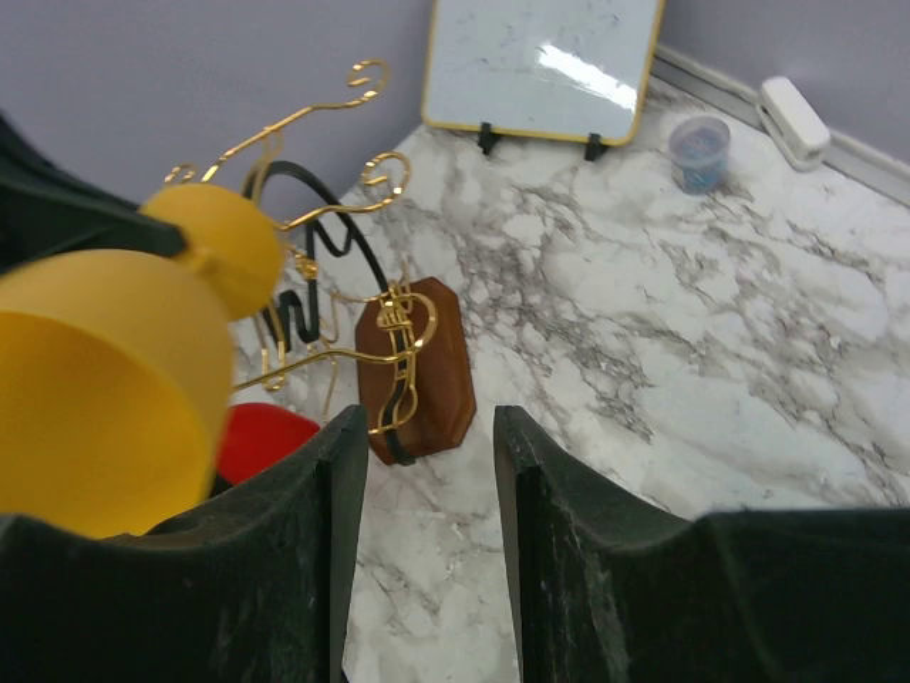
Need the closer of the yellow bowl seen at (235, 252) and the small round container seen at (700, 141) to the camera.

The yellow bowl sits closer.

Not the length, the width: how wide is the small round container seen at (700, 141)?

I'd put it at 5.4 cm.

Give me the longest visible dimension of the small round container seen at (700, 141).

It's 7.6 cm long.

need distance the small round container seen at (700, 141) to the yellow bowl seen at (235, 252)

Roughly 48.5 cm.

